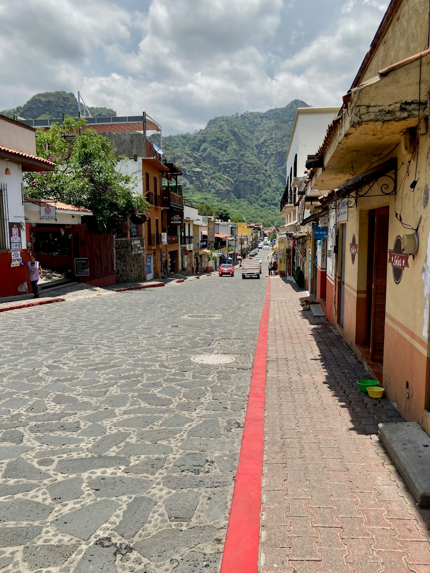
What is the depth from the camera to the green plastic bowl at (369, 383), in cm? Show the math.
Edges: (356, 384), (379, 384)
Actual size parallel to the image plane ≈ 31.7 cm
Apparent size = 379 - 356 = 23 px
Focal length ≈ 440 px
Distance from the camera = focal length * actual size / apparent size = 440 * 31.7 / 23 = 606.4 cm
